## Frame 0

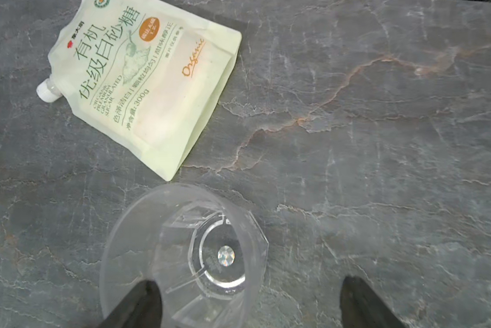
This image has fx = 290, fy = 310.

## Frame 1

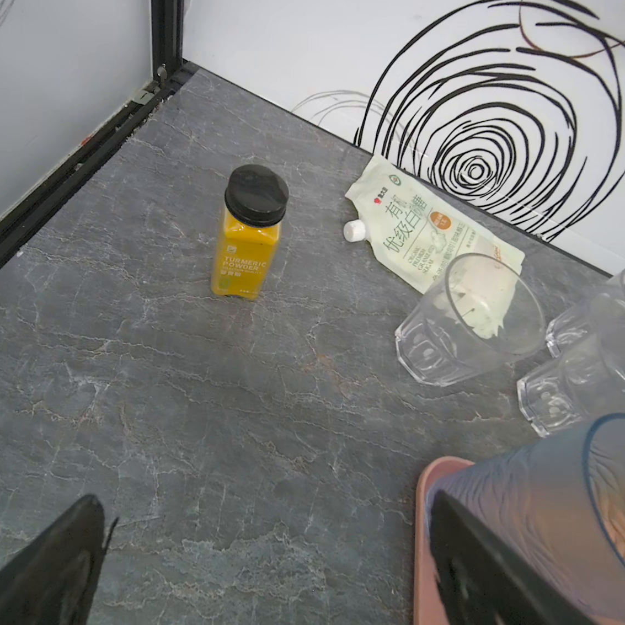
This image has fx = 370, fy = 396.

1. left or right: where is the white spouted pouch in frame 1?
Right
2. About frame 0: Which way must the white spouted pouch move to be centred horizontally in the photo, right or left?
Right
